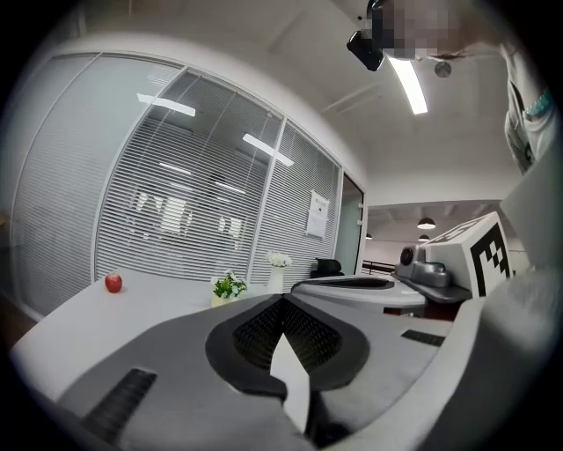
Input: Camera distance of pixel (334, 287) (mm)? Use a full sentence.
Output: The depth of pixel (334, 287) is 94 millimetres.
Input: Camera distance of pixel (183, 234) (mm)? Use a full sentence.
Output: The depth of pixel (183, 234) is 742 millimetres.
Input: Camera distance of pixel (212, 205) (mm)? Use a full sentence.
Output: The depth of pixel (212, 205) is 861 millimetres.
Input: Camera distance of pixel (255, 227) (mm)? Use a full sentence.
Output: The depth of pixel (255, 227) is 1049 millimetres.
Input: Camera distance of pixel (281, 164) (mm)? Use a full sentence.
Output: The depth of pixel (281, 164) is 1222 millimetres.
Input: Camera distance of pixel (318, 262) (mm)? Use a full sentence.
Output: The depth of pixel (318, 262) is 1350 millimetres.
